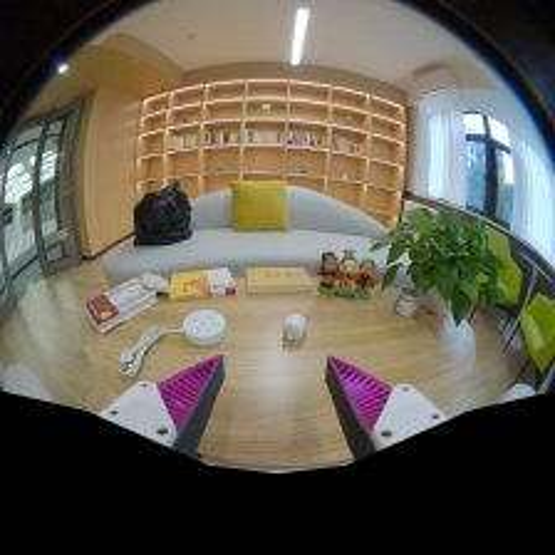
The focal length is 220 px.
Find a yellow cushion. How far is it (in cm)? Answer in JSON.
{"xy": [256, 204], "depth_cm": 139.9}
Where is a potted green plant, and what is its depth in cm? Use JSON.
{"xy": [449, 256], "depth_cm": 42.5}
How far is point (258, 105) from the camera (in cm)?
218.1
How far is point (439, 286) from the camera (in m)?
0.425
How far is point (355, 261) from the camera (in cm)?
63.5
